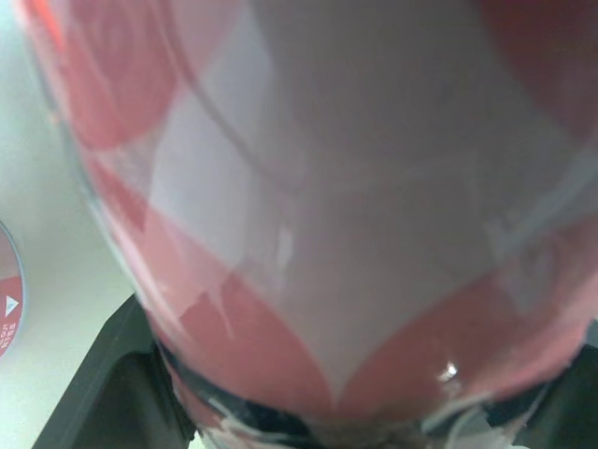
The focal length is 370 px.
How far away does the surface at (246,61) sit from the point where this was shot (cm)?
approx. 7.7cm

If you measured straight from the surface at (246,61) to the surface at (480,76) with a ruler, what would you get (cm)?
approx. 5.0cm

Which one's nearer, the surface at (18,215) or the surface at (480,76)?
the surface at (480,76)

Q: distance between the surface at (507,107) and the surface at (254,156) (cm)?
approx. 5.8cm

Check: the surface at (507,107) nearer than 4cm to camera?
no

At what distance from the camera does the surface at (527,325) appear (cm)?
approx. 6.2cm

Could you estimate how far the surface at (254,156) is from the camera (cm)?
approx. 7.6cm

